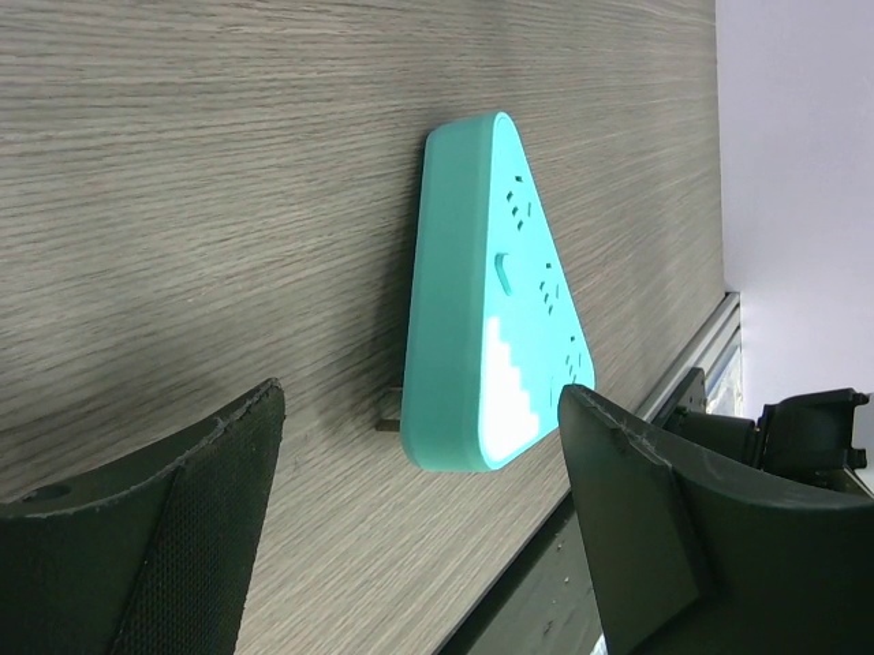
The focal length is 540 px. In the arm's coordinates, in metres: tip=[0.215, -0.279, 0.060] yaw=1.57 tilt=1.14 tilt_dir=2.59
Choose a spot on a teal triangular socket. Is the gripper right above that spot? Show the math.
Teal triangular socket: pixel (496, 341)
Going straight down, the gripper lands at: (316, 384)
Offset right in the picture ≈ 0.041 m
Offset up in the picture ≈ 0.015 m
Picture right, in the arm's axes = (cos(yaw), sin(yaw)) = (cos(1.57), sin(1.57)) = (0.001, 1.000)
Picture up, in the arm's axes = (-sin(yaw), cos(yaw)) = (-1.000, 0.001)
Move = offset right * picture right + offset up * picture up = 0.041 * (0.001, 1.000) + 0.015 * (-1.000, 0.001) = (-0.015, 0.041) m
New position = tip + move = (0.215, -0.279) + (-0.015, 0.041) = (0.200, -0.238) m
Distance to move = sqrt((-0.015)^2 + 0.041^2) = 0.044 m
Lined up (within 0.02 m)? 0.044 >= 0.02, so no
